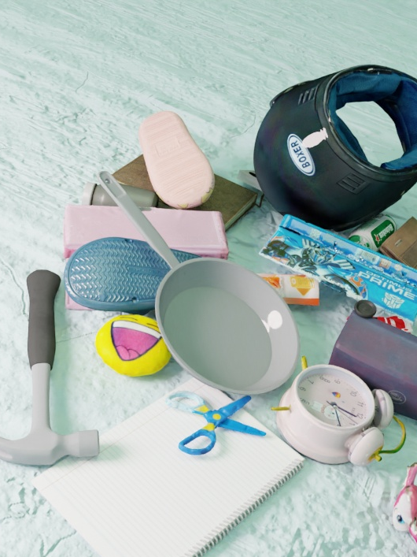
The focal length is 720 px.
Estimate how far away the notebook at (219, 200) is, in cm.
120.7
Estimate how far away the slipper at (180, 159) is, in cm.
113.9
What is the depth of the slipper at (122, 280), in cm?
95.3
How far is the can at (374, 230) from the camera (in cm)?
120.0
